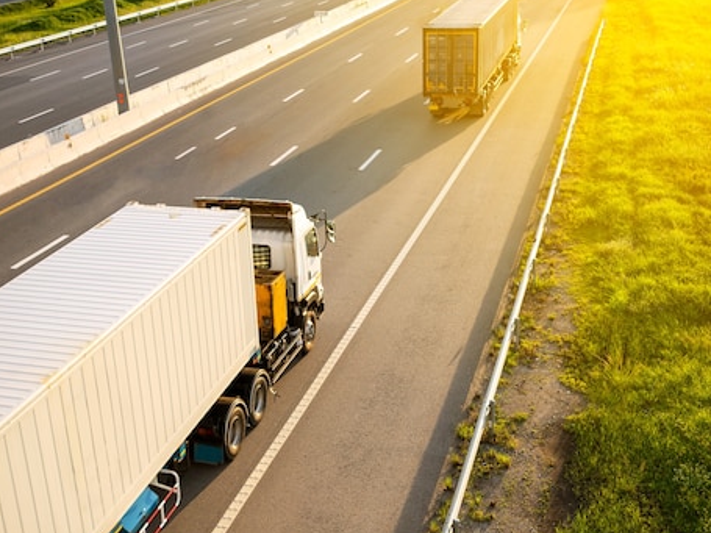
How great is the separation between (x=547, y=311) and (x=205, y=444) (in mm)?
8042

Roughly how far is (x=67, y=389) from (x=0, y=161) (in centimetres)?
1947

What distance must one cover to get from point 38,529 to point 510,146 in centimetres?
2291

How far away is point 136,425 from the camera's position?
350 inches

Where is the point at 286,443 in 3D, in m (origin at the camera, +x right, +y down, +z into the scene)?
(-1.12, 2.88, 12.43)

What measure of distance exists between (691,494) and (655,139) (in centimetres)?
1866

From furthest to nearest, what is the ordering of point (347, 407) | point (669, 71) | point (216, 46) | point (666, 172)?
1. point (216, 46)
2. point (669, 71)
3. point (666, 172)
4. point (347, 407)

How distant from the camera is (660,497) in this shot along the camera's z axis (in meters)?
10.8

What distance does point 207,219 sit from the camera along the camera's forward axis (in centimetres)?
1112

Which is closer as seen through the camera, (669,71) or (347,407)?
(347,407)

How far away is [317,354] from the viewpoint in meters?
15.0

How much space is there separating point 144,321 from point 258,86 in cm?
2925

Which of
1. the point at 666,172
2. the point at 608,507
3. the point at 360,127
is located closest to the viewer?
the point at 608,507

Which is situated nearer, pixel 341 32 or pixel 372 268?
pixel 372 268

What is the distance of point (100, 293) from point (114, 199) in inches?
579

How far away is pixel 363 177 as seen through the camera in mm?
24589

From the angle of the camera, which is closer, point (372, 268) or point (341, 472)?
point (341, 472)

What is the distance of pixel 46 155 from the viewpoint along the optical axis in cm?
2533

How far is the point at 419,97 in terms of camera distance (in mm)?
33976

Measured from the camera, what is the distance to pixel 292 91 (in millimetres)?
35528

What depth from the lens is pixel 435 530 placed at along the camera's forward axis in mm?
10509

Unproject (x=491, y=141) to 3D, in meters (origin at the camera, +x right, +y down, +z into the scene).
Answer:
(4.94, -4.55, 28.04)

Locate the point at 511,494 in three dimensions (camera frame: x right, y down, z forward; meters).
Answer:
(2.24, 3.27, 11.08)
